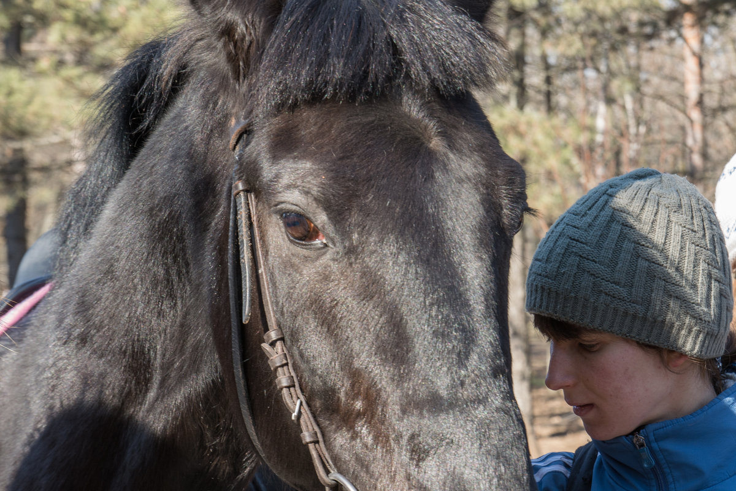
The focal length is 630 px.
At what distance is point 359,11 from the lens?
1.77 m

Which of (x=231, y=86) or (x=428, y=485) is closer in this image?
(x=428, y=485)

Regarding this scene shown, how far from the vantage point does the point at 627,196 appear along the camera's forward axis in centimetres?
184

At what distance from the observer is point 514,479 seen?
1.33 m

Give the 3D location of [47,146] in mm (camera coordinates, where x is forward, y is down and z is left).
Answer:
(11570, -1809, 5888)

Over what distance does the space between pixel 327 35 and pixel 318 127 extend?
0.28m

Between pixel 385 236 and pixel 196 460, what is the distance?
1.05 m

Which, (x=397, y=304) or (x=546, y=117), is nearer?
(x=397, y=304)

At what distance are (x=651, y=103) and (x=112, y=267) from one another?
12035 mm

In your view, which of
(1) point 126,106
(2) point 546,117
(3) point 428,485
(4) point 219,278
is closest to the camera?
(3) point 428,485

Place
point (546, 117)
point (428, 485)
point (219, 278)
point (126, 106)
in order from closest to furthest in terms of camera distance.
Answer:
point (428, 485)
point (219, 278)
point (126, 106)
point (546, 117)

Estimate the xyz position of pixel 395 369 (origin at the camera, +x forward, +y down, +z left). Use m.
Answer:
(1.45, 0.29, -0.06)

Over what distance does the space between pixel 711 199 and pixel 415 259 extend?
353 inches

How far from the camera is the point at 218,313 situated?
1.85m

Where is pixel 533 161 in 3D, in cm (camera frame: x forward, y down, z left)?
(870, -117, -228)

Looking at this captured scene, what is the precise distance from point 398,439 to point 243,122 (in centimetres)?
96

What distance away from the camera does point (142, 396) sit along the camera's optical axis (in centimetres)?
194

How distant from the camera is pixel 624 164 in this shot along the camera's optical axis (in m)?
7.08

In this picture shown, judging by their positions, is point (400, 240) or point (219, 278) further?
point (219, 278)

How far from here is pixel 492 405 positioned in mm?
1385

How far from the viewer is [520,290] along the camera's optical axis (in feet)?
35.4

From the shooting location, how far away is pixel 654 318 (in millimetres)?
1713

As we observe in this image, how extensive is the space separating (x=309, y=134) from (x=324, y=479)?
0.89m
